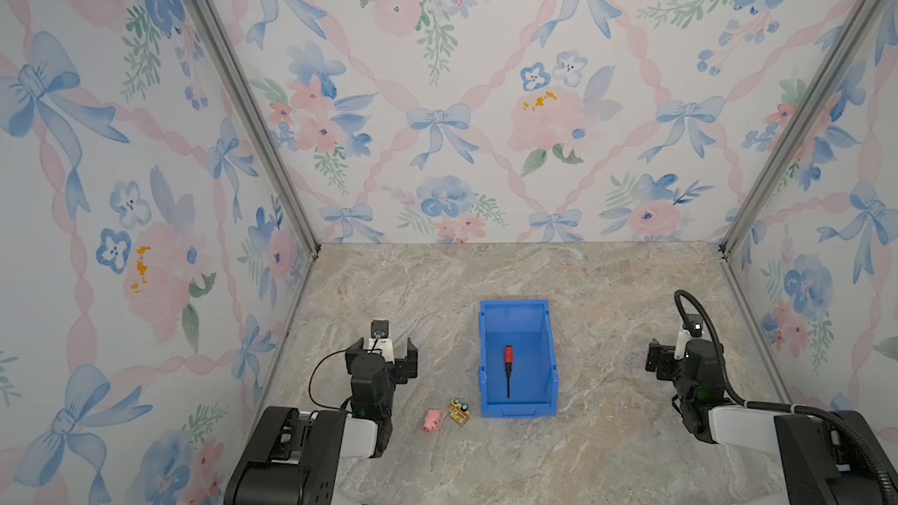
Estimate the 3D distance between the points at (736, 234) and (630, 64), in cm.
58.1
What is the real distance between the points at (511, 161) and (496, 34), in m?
0.285
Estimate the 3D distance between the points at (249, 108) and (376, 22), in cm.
33.0
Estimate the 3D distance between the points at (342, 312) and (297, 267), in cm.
22.9
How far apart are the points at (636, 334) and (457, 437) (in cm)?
48.5
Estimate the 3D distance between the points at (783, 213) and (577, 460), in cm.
75.8
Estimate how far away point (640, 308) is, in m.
1.092
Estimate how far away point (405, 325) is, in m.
1.062
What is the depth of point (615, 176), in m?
1.090
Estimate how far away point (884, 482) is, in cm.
42.4
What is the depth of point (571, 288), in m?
1.133
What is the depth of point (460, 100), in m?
0.944
